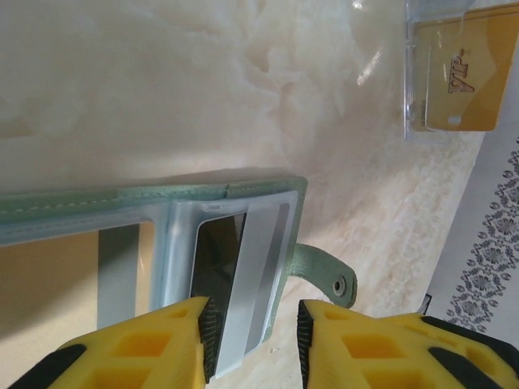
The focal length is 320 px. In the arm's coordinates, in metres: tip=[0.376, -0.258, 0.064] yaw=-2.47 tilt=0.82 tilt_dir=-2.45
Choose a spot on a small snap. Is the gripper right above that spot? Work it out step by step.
Small snap: pixel (340, 283)
Where the gripper would land: (182, 260)
Error right in the image ≈ 0.072 m
Error up in the image ≈ -0.038 m
Image right, in the arm's axes = (cos(yaw), sin(yaw)) = (cos(-2.47), sin(-2.47)) = (-0.783, -0.622)
Image up, in the arm's axes = (-sin(yaw), cos(yaw)) = (0.622, -0.783)
Move = error right × image right + error up × image up = 0.072 × (-0.783, -0.622) + (-0.038) × (0.622, -0.783) = (-0.080, -0.015) m
Goal = tip + move = (0.376, -0.258) + (-0.080, -0.015) = (0.296, -0.273) m
Length of the move = √((-0.080)² + (-0.015)²) = 0.081 m
Lined up (within 0.02 m)? 0.081 ≥ 0.02, so no
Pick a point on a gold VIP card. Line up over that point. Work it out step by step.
Gold VIP card: pixel (458, 73)
Where the gripper would land: (182, 260)
Error right in the image ≈ 0.203 m
Error up in the image ≈ 0.057 m
Image right, in the arm's axes = (cos(yaw), sin(yaw)) = (cos(-2.47), sin(-2.47)) = (-0.783, -0.622)
Image up, in the arm's axes = (-sin(yaw), cos(yaw)) = (0.622, -0.783)
Move = error right × image right + error up × image up = 0.203 × (-0.783, -0.622) + 0.057 × (0.622, -0.783) = (-0.123, -0.171) m
Goal = tip + move = (0.376, -0.258) + (-0.123, -0.171) = (0.253, -0.429) m
Length of the move = √((-0.123)² + (-0.171)²) = 0.211 m
Lined up before the move (within 0.02 m)? 0.211 ≥ 0.02, so no
